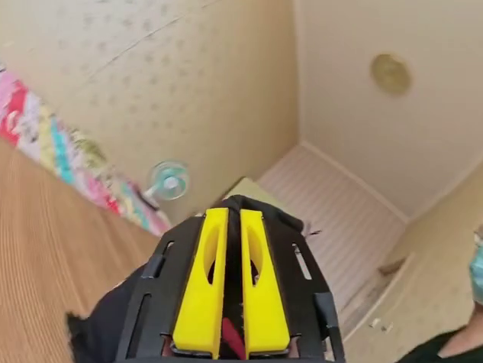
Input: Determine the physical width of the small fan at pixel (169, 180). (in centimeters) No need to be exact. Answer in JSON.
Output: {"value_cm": 35}
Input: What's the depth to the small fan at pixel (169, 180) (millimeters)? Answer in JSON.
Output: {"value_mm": 1834}
